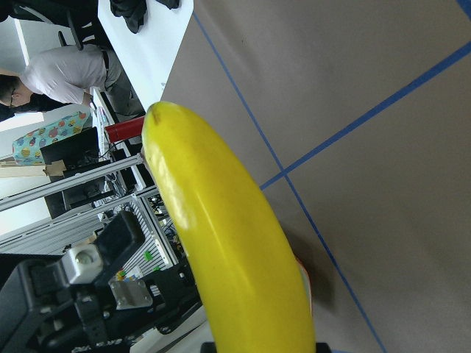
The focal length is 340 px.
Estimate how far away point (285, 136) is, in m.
0.63
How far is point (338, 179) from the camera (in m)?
0.56
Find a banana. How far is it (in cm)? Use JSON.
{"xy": [241, 257], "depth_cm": 13.4}
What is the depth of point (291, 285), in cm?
14.0
